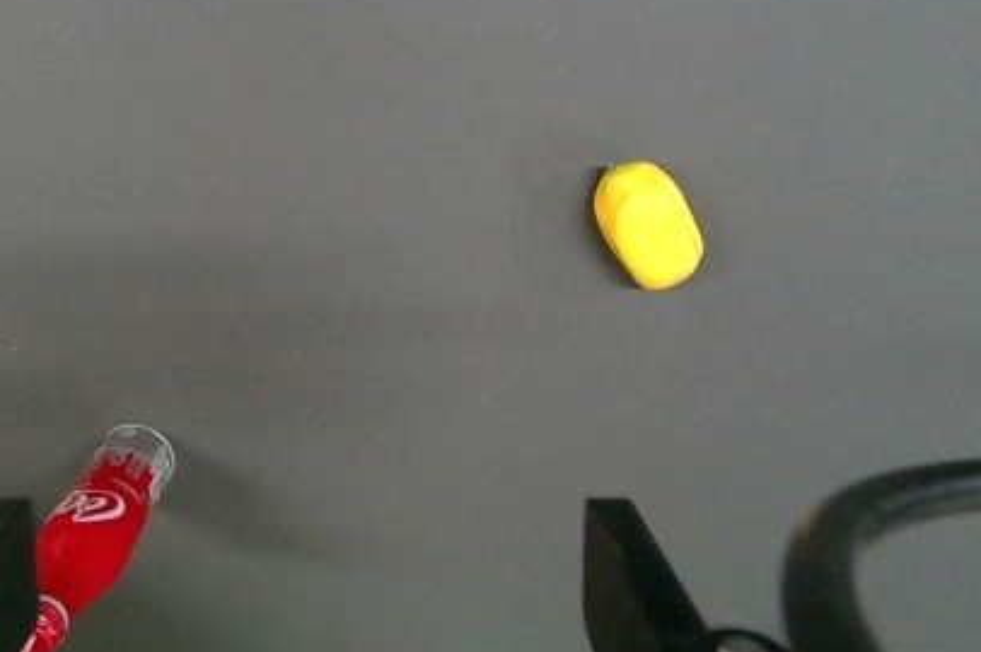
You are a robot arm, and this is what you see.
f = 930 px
- the bottle @ [90, 534] L/R of the jaws: Left.
- end effector approach offset of the bottle @ [90, 534]: 0.340 m.
- Fingers up or down in cam image for the bottle @ [90, 534]: Down.
